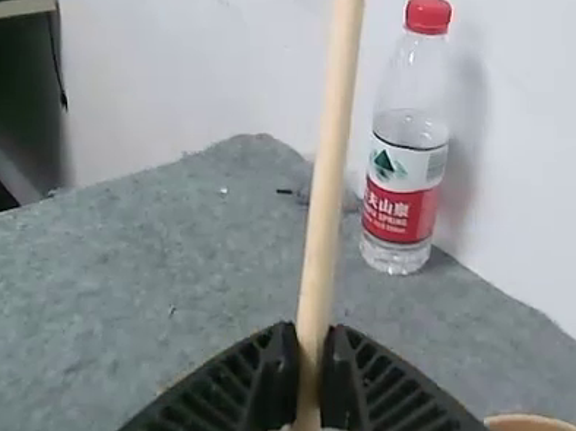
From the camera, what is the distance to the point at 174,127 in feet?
3.479

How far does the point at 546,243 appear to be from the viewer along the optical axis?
1.773 feet

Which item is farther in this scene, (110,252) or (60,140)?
(60,140)

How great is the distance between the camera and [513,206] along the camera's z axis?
0.558m

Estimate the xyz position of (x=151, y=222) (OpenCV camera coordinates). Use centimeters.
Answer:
(-13.2, 0.7, 66.0)

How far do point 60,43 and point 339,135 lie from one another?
1341 millimetres

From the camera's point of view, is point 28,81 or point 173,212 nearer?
point 173,212

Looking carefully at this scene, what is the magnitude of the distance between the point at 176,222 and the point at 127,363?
0.600ft

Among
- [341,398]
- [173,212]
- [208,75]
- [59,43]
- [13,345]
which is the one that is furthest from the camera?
[59,43]

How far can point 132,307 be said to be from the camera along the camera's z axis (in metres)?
0.561

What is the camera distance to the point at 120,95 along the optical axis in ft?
3.920

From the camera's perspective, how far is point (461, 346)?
20.53 inches

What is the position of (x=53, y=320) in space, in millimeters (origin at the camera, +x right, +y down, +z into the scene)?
(-185, 83, 548)

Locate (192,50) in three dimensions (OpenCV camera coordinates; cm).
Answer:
(-13.3, -23.1, 94.1)

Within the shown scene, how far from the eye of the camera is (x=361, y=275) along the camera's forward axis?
0.597 metres

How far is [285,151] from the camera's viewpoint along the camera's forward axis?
2.528 ft

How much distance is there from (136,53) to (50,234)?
52.8 cm

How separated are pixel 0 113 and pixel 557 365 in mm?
1705

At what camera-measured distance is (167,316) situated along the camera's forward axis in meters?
0.553

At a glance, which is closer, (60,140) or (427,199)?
(427,199)

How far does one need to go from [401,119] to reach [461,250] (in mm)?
159

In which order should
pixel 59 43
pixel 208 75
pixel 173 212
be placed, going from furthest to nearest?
pixel 59 43 > pixel 208 75 > pixel 173 212

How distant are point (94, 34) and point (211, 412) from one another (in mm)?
1206
